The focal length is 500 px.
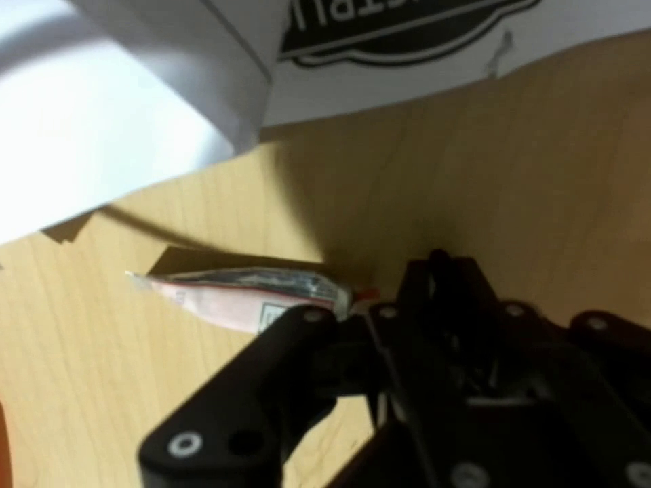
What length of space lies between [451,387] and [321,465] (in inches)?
7.02

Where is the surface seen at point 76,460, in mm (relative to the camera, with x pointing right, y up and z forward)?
(-110, -97, 227)

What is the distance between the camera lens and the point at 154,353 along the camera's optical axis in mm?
193

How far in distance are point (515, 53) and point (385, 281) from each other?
86 mm

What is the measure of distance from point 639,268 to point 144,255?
0.182 m

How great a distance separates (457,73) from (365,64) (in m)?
0.027

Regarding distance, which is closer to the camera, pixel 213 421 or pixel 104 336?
pixel 213 421

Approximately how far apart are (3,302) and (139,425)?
0.078 meters

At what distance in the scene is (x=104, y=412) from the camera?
210 mm

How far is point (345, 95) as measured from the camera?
134mm

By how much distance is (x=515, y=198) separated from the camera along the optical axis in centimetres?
16.5

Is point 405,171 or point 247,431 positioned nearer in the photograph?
point 247,431

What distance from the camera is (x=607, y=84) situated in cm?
14.4

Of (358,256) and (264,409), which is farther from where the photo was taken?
(358,256)

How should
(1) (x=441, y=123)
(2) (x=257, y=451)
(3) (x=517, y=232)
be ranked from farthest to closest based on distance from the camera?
(3) (x=517, y=232) → (1) (x=441, y=123) → (2) (x=257, y=451)

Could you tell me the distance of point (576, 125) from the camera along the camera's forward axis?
15.1 cm

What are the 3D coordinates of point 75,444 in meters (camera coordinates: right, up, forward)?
(-0.108, -0.087, 0.221)

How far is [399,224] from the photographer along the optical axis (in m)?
0.167

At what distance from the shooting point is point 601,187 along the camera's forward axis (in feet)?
0.539

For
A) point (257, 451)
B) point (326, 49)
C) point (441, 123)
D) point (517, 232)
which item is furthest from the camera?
point (517, 232)

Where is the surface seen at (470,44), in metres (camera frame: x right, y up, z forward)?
(0.038, 0.053, 0.130)

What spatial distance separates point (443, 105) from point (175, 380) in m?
0.146

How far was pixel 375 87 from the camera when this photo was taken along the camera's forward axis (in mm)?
133
